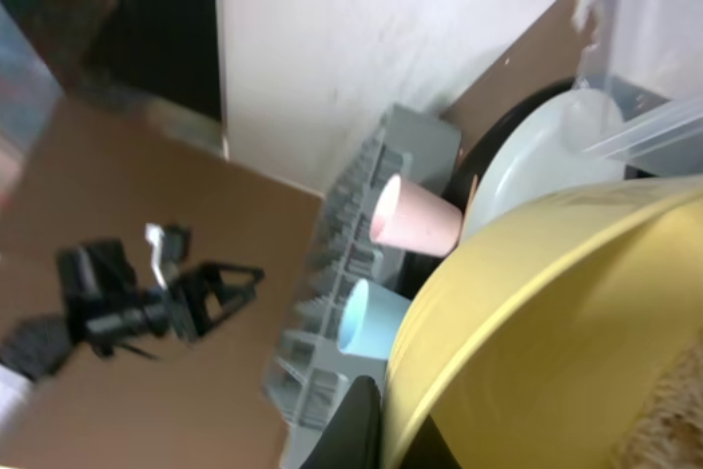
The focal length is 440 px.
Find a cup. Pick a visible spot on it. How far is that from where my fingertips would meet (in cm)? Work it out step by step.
Where the fingertips would meet: at (381, 398), depth ≈ 9.5 cm
Cup: at (417, 221), depth ≈ 44.8 cm
Forward = object depth - fingertip depth = 44.8 - 9.5 = 35.3 cm
Right of the fingertips ≈ 3.6 cm
Down from the fingertips ≈ -5.4 cm
Distance = sqrt(forward^2 + right^2 + down^2) = sqrt(35.3^2 + 3.6^2 + (-5.4)^2) = 35.9 cm
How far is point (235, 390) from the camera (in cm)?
106.6
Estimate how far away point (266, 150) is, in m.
1.05
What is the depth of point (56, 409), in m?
0.94
